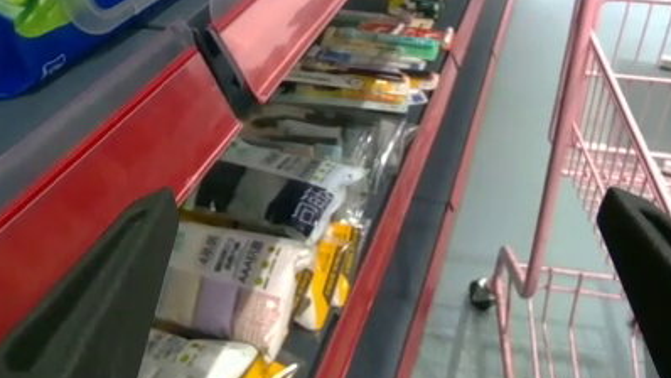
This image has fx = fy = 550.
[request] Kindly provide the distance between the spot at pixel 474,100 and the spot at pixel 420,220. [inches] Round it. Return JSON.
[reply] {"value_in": 20}
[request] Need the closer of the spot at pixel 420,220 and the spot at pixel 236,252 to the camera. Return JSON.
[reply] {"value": "spot at pixel 236,252"}
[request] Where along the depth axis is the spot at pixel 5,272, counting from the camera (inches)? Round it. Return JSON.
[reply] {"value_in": 6}
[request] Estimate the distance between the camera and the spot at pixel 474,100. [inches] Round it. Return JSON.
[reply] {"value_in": 63}
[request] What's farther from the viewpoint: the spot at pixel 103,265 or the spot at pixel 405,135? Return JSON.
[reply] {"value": "spot at pixel 405,135"}
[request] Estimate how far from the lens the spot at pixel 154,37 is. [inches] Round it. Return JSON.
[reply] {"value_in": 9}
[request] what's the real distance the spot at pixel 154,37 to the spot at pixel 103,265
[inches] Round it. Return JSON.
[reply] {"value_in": 6}
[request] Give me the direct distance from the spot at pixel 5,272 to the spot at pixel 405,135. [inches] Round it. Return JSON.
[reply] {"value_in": 30}
